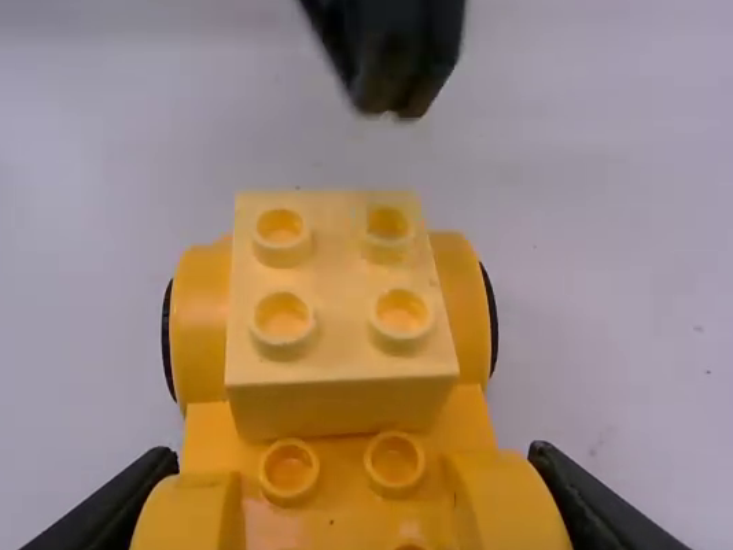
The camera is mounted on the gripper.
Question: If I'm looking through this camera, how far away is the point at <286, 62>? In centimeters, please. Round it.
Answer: 21cm

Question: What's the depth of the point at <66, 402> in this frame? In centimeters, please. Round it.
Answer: 11cm

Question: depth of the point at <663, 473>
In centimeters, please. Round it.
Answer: 11cm

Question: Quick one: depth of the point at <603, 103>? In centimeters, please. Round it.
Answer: 19cm

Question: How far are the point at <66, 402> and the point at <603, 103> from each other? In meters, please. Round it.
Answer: 0.19m

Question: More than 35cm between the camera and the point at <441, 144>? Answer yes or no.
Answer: no

